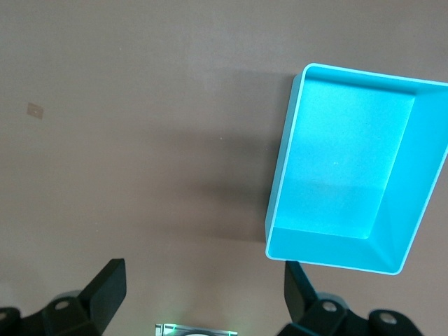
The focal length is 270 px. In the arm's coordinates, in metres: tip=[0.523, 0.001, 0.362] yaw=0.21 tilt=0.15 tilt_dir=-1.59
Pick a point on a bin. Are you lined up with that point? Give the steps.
Bin: at (280, 181)
Spot straight below the gripper: (224, 151)
Gap right in the picture ≈ 0.092 m
Gap up in the picture ≈ -0.031 m
Picture right, in the arm's axes = (cos(yaw), sin(yaw)) = (cos(0.21), sin(0.21)) = (0.978, 0.208)
Picture up, in the arm's axes = (-sin(yaw), cos(yaw)) = (-0.208, 0.978)
Move = gap right · picture right + gap up · picture up = 0.092 · (0.978, 0.208) + (-0.031) · (-0.208, 0.978) = (0.096, -0.011) m
New position = tip + move = (0.523, 0.001) + (0.096, -0.011) = (0.619, -0.010) m
Length of the move = √(0.096² + (-0.011)²) = 0.097 m
Lined up (within 0.02 m)? 0.097 ≥ 0.02, so no
